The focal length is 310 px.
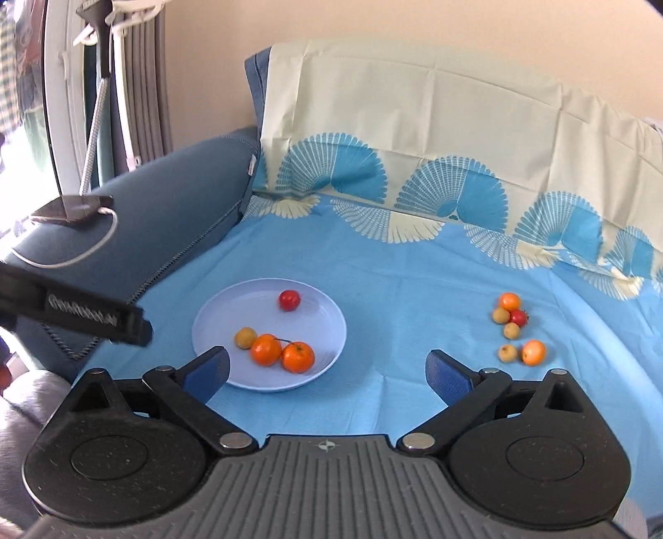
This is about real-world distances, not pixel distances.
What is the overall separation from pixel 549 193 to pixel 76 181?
1.473 metres

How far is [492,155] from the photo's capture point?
1.919ft

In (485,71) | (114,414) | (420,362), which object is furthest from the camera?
(485,71)

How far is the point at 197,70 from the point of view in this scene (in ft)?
2.589

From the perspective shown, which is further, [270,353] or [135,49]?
[135,49]

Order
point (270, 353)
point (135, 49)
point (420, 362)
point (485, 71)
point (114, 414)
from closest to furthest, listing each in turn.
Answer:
1. point (114, 414)
2. point (270, 353)
3. point (420, 362)
4. point (485, 71)
5. point (135, 49)

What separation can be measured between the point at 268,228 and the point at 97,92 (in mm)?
683

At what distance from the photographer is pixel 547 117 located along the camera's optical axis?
0.506 metres

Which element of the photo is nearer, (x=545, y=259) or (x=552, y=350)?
(x=552, y=350)

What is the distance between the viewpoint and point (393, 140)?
62.3cm

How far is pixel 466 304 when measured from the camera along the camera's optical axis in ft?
1.525

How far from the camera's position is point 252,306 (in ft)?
1.410

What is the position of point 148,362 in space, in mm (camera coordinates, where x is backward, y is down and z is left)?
(-327, 104, 222)

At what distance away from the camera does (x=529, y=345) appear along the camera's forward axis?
36.1cm

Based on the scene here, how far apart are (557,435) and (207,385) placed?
111 millimetres

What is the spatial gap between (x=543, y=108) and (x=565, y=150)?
0.109m

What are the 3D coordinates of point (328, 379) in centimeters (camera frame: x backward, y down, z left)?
(-35.0, 11.7, 0.0)

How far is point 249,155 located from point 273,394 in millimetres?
565

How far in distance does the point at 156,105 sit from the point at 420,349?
1084mm

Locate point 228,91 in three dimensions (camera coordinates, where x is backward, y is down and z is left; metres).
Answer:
(-0.817, -0.593, 0.318)

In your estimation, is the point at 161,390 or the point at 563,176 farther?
the point at 563,176

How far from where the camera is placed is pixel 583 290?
0.493 metres

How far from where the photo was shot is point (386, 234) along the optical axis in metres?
0.622
